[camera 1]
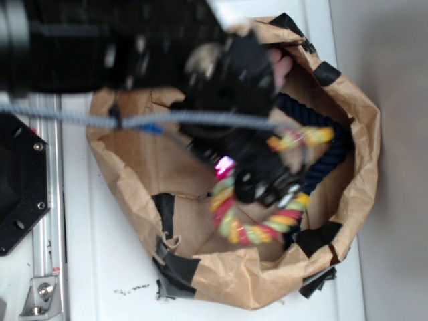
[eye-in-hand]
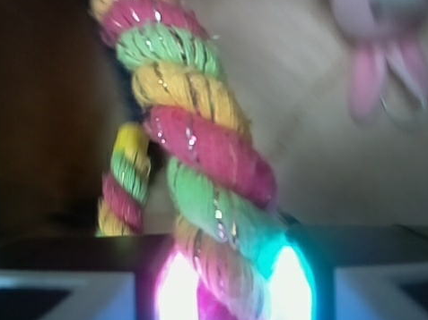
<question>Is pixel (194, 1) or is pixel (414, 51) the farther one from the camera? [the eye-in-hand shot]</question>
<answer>Pixel (194, 1).</answer>
